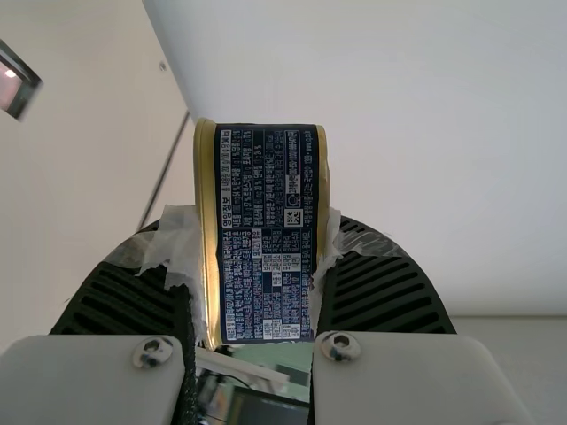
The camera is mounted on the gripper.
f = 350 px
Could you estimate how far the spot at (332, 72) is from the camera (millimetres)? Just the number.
586
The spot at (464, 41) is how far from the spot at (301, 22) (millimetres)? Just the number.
238
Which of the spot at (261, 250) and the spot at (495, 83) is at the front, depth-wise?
spot at (261, 250)
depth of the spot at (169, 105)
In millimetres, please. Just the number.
655
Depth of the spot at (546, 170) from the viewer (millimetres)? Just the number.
645
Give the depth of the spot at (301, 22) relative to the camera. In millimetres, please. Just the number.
530
